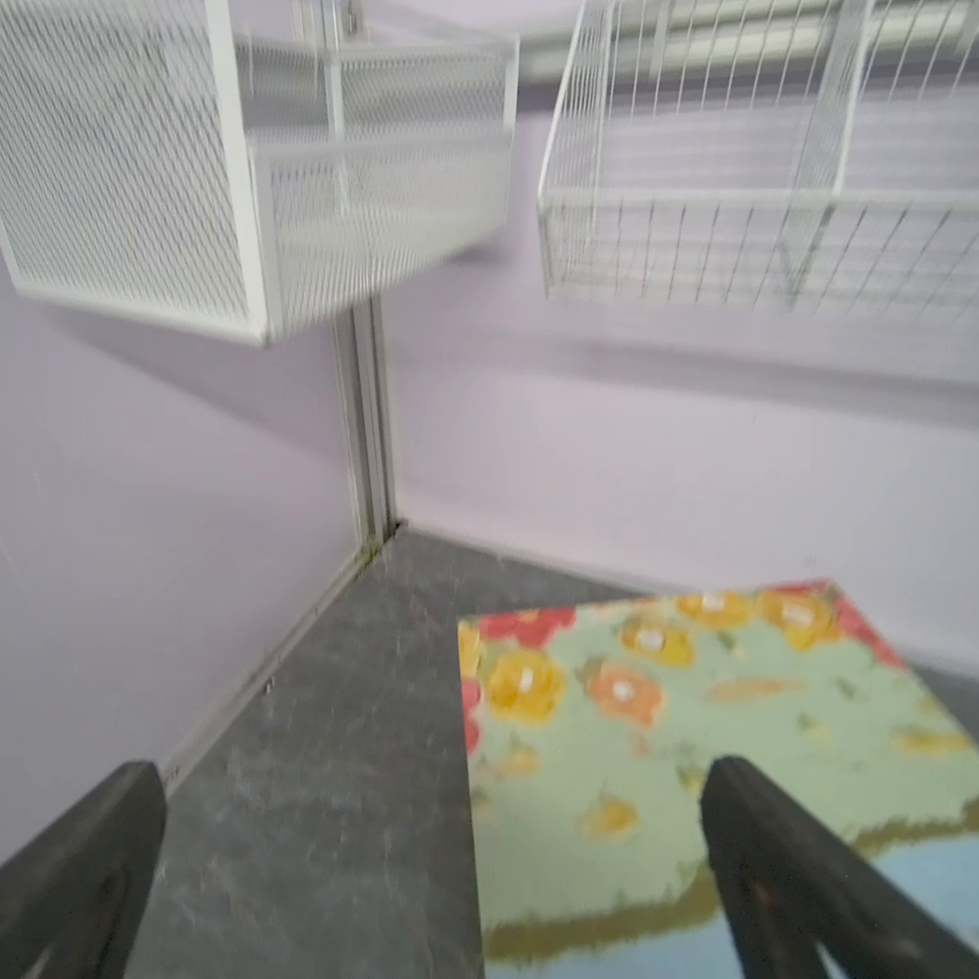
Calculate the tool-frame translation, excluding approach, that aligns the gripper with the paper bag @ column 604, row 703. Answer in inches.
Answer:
3.4 in to the right, 4.5 in down.
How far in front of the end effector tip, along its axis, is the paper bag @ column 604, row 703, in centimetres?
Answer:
12.5 cm.
